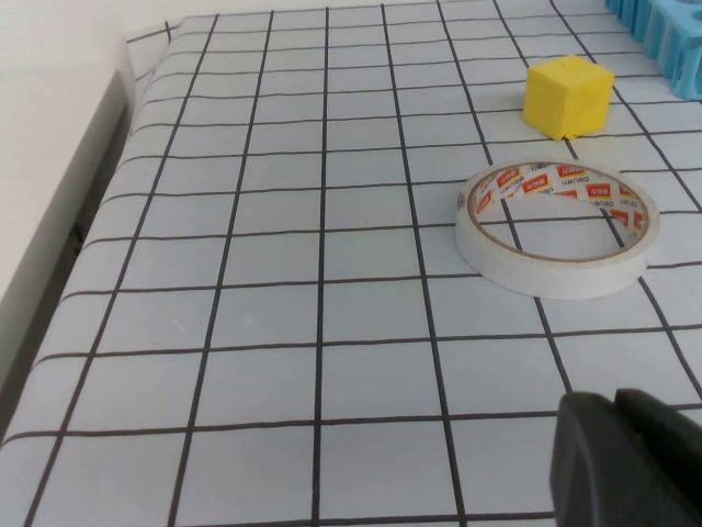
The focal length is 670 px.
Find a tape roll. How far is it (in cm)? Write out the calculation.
Location: (548, 275)
Endpoints: (456, 221), (655, 238)
Size in the image = √((655 − 456)² + (238 − 221)²) = 200 px
True size ≈ 9.2 cm
Depth = focal length × true size ÷ size in the image = 670 × 9.2 ÷ 200 = 30.8 cm
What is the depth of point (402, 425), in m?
0.26
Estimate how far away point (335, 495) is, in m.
0.24
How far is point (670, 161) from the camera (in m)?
0.40
